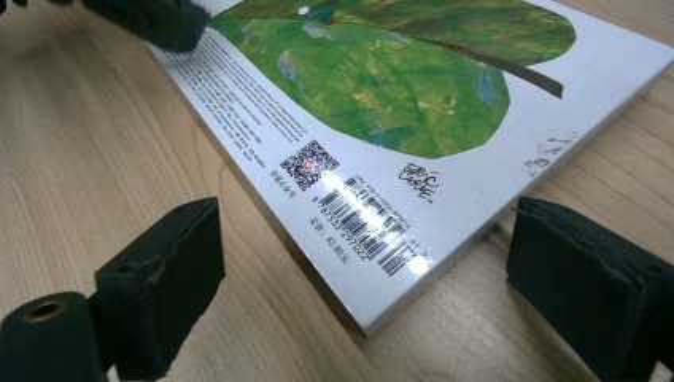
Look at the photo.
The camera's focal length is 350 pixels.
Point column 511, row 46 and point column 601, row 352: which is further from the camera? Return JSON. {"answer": "point column 511, row 46"}
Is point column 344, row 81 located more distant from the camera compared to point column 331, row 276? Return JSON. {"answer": true}
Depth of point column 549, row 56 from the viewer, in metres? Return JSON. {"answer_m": 0.117}
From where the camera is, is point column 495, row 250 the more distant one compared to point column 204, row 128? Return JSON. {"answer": false}
